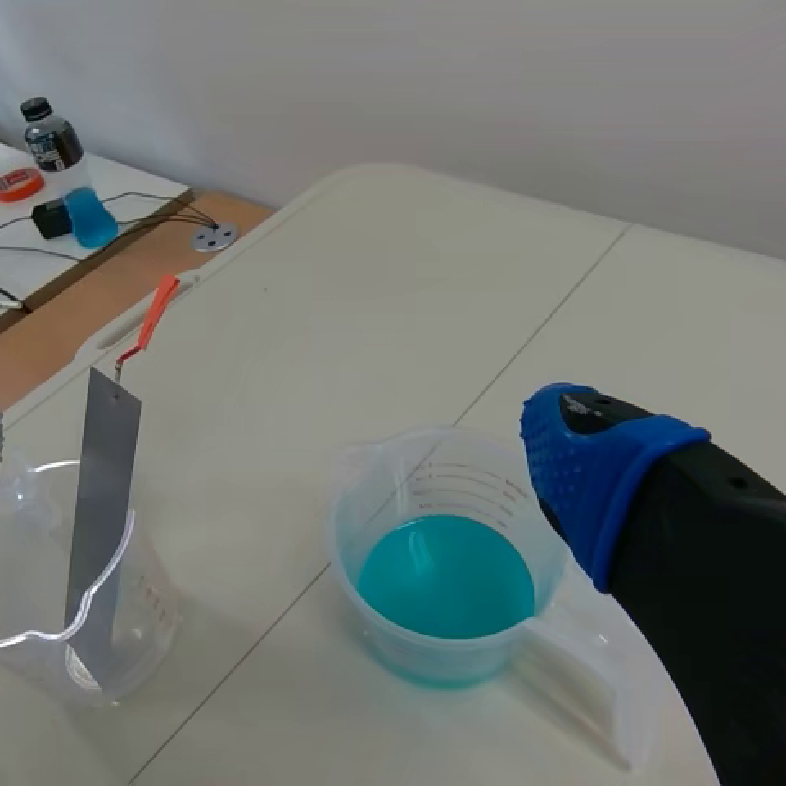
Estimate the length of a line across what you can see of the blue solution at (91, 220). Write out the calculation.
Actual size ≈ 9.1 cm
Edges: (75, 189), (103, 244)
Apparent size = √((103 - 75)² + (244 - 189)²) = 62 px
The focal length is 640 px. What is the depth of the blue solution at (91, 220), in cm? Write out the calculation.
Distance = focal length × actual size / apparent size = 640 × 9.1 / 62 = 93.9 cm
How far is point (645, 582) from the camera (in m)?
0.088
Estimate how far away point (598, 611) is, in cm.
28.7
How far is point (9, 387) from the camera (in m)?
0.826
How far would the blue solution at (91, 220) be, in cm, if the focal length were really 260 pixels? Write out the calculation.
Distance = focal length × actual size / apparent size = 260 × 9.1 / 62 = 38.2 cm
